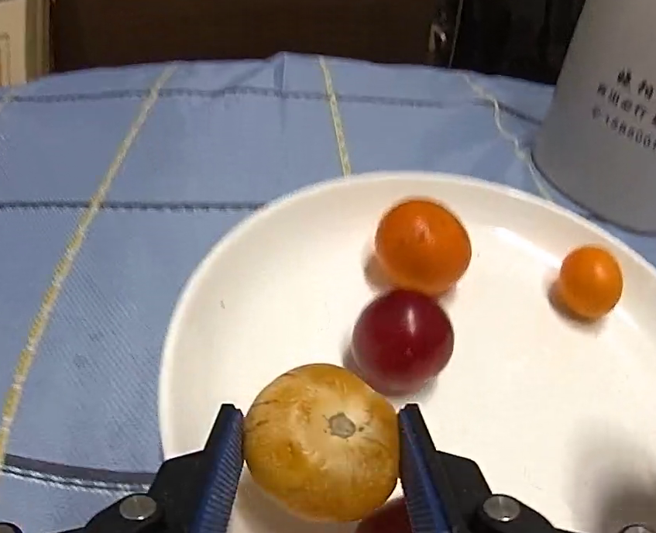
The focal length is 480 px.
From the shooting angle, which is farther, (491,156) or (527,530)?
(491,156)

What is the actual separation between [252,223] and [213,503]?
0.451ft

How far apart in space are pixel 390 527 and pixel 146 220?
21.1 centimetres

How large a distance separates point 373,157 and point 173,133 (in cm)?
14.8

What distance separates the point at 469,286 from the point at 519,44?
945 mm

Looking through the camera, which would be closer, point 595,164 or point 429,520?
point 429,520

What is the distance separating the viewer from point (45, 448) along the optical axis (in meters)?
0.149

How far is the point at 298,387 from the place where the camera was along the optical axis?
0.367ft

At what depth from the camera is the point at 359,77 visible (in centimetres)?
44.3

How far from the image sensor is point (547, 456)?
165mm

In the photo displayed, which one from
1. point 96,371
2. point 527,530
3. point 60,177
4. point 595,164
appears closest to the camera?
point 527,530

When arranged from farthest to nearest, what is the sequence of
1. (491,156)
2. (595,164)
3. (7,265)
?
(491,156) > (595,164) > (7,265)

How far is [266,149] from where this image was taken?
1.062 feet

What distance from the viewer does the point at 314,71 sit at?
1.447 feet

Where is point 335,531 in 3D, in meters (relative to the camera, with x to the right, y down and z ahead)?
(0.003, 0.084, 0.135)

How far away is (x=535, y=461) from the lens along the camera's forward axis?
0.164m

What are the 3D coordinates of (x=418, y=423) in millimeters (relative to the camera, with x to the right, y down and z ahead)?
(21, 36, 106)

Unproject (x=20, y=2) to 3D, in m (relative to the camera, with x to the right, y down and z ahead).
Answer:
(-0.623, -0.560, 0.720)

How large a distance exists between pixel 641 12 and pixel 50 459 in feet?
1.339

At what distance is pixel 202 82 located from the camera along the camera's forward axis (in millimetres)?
402

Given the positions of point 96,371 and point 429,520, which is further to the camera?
point 96,371

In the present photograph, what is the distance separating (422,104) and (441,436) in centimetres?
32.5

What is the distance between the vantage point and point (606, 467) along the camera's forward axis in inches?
6.36
